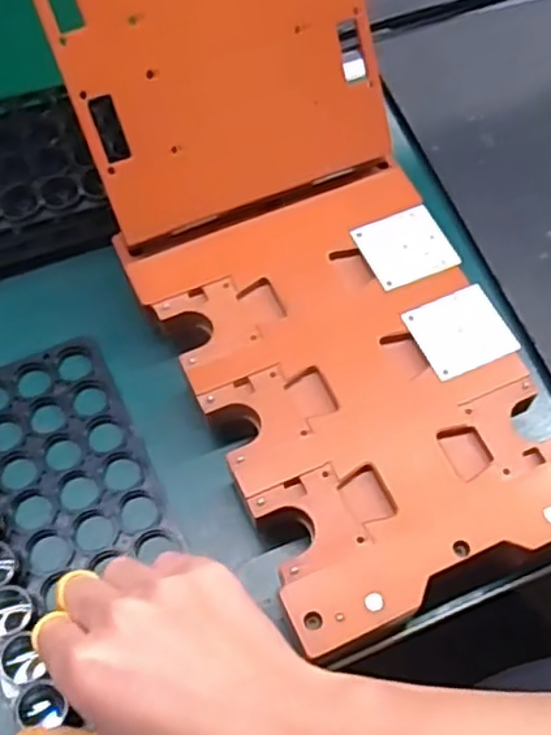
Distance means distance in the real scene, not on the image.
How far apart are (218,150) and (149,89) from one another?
0.147ft

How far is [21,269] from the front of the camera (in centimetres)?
46.5

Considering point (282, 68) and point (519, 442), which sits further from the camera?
point (282, 68)

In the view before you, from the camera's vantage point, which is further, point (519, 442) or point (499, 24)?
point (499, 24)

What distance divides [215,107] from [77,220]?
111 millimetres

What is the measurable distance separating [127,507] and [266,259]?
0.497 feet

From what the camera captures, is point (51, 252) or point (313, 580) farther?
point (51, 252)

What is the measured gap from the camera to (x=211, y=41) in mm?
399

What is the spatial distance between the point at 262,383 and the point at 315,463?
0.050 metres

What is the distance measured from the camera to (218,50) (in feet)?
1.319

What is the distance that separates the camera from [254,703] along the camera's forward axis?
0.271 meters

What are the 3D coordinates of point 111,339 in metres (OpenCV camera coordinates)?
(-0.091, -0.014, 0.440)

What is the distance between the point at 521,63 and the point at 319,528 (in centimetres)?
38.6

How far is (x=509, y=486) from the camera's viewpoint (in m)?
0.364

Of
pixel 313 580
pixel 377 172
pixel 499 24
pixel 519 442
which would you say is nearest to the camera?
pixel 313 580

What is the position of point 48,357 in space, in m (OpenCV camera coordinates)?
(-0.124, -0.004, 0.433)

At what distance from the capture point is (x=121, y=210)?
0.409 meters

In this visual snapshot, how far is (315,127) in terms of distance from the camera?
42.8 cm

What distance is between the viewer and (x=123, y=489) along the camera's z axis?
15.55 inches

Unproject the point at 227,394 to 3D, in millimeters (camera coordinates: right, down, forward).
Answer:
(-24, 14, 387)

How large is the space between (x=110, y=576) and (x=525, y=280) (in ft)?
0.948

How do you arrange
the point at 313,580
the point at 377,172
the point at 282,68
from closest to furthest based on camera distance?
the point at 313,580
the point at 282,68
the point at 377,172

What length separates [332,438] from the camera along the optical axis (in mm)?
377
